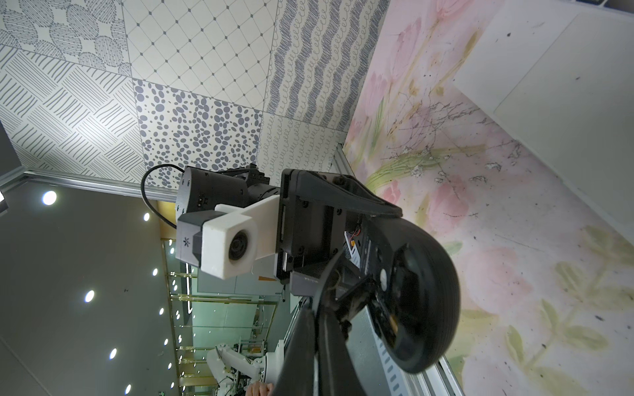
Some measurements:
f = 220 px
Point (560, 278) and point (406, 276): which of them is farther from the lens?
A) point (406, 276) B) point (560, 278)
B
How much farther than point (430, 85) is point (374, 62) from the camera?
A) 21.5cm B) 8.8cm C) 5.7cm D) 13.8cm
A
am i right that point (287, 375) is further from camera than point (453, 175)
A) Yes B) No
B
the depth at point (269, 271)?
A) 34.2cm B) 23.5cm
B
Work out how far point (453, 175) is from point (406, 276).
A) 5.6cm B) 11.5cm C) 23.8cm D) 2.7cm
C
Find the distance between point (430, 85) and point (269, 271).
A) 21.0cm B) 34.6cm C) 57.0cm
B
